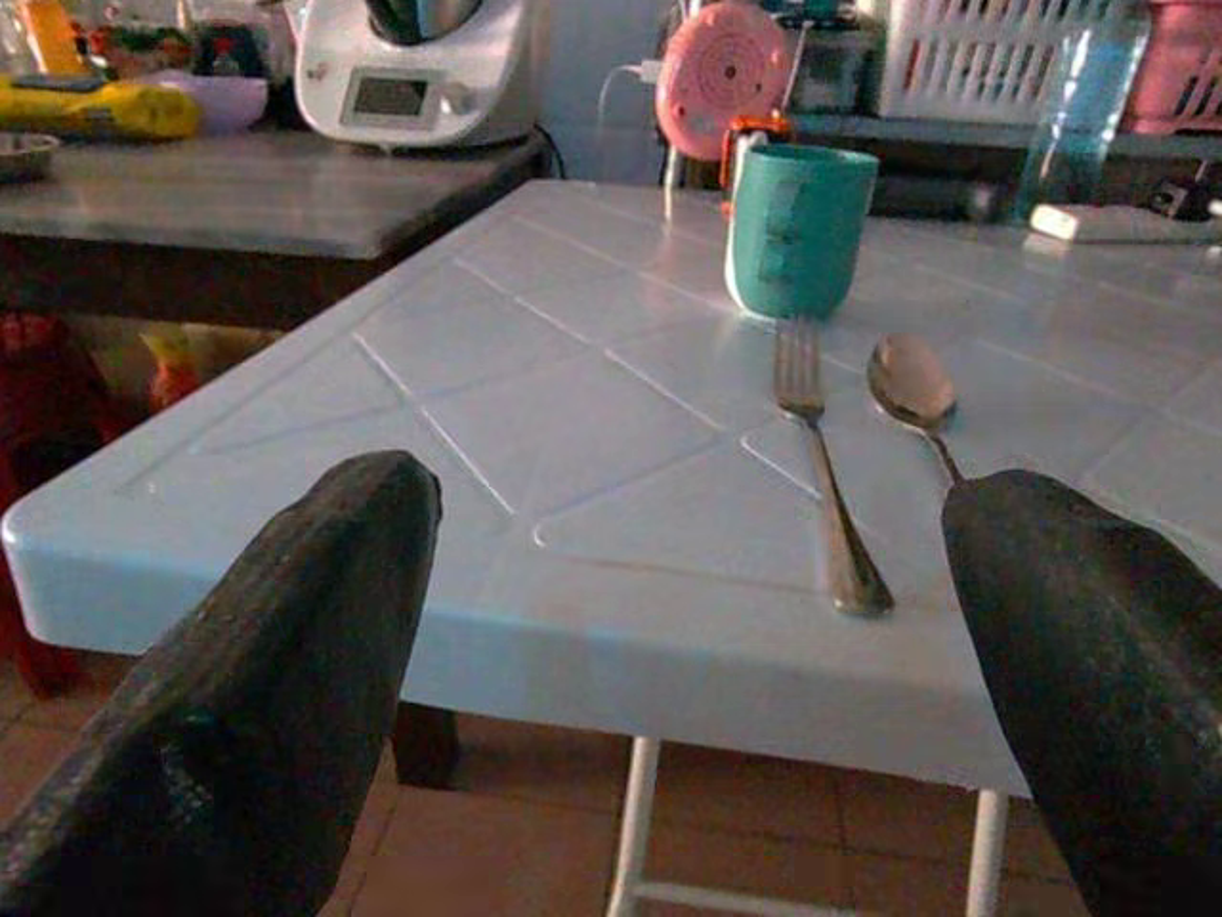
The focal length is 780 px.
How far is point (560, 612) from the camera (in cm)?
22.2
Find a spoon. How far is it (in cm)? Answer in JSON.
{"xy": [909, 383], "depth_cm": 35.0}
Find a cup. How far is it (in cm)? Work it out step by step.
Pixel: (799, 195)
Endpoints: (731, 223), (857, 241)
Apparent size = √((857 - 731)² + (241 - 223)²) = 127 px
Actual size ≈ 7.2 cm
Depth = focal length × actual size / apparent size = 780 × 7.2 / 127 = 44.2 cm
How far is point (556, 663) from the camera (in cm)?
22.3
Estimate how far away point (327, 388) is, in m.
0.347
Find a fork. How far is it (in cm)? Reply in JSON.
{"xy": [860, 591], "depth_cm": 23.4}
